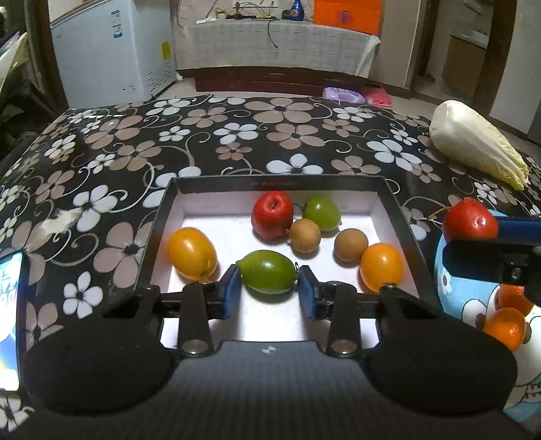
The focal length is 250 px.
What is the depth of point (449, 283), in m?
0.16
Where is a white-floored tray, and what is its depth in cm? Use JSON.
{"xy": [215, 205], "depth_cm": 20.8}
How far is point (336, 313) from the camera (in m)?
0.08
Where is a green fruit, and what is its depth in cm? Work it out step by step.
Location: (269, 272)
Endpoints: (244, 282), (292, 262)
Size in the image = sqrt((292 - 244)^2 + (282 - 262)^2) = 52 px
Real size: about 3.2 cm
Distance from the camera = focal length * real size / size in the image = 250 * 3.2 / 52 = 15.4 cm
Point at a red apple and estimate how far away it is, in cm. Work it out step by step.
Location: (273, 208)
Endpoints: (272, 191), (272, 239)
Size in the image = 239 - 191 = 48 px
Real size: about 3.6 cm
Distance from the camera = focal length * real size / size in the image = 250 * 3.6 / 48 = 18.8 cm
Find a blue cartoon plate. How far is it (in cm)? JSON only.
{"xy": [468, 300], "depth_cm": 15.3}
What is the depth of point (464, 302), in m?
0.15
